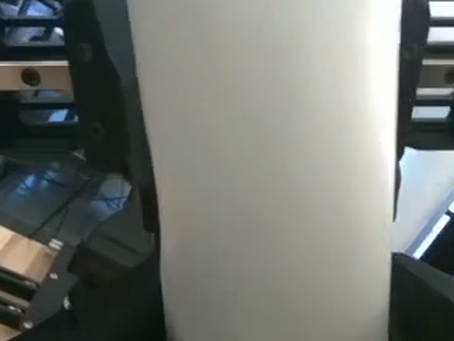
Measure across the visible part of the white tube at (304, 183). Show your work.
True span ≈ 4.2 cm
Opposite edges: (157, 183), (391, 183)
Apparent span = 391 - 157 = 234 px
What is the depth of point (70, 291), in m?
0.565
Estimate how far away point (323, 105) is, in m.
0.069
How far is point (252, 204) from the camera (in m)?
0.072
